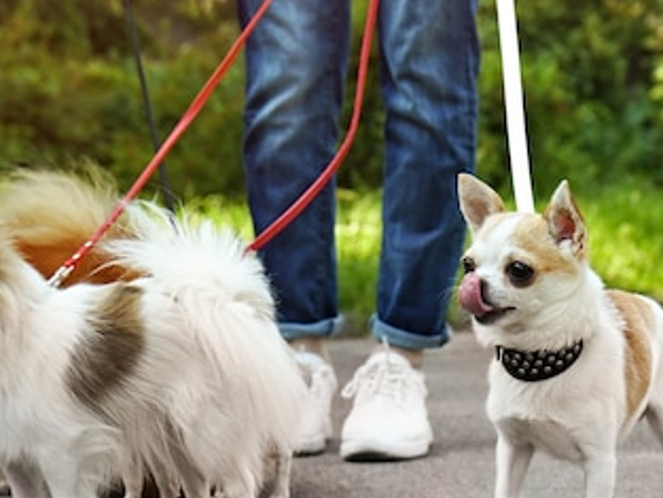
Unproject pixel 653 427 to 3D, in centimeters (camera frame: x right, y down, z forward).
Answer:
(61, 34, 362)

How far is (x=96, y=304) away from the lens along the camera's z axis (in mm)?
3779

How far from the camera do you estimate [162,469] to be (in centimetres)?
397

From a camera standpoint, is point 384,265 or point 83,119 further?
point 83,119

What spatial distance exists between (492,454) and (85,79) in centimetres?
810

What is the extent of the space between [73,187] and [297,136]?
2.06ft

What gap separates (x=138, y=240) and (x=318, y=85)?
34.0 inches

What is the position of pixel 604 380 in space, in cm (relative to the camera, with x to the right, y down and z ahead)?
(46, 22, 325)

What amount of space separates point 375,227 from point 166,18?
1173 cm

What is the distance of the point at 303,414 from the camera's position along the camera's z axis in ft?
13.3

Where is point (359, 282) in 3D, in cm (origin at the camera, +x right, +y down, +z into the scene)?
(13, 15, 872)

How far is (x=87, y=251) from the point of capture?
13.6ft

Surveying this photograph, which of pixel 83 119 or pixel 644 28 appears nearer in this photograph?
pixel 83 119

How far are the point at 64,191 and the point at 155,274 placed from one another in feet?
1.80

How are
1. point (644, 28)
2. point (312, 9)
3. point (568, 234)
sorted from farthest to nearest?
point (644, 28)
point (312, 9)
point (568, 234)

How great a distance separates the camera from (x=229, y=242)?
393cm

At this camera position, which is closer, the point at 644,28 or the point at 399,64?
the point at 399,64

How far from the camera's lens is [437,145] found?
15.3ft

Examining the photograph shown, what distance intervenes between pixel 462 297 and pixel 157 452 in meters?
0.92

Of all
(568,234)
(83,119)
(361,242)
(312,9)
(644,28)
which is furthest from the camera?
(644,28)

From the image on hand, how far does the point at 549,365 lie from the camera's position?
323 centimetres

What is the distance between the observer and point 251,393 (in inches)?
149

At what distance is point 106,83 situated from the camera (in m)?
12.6
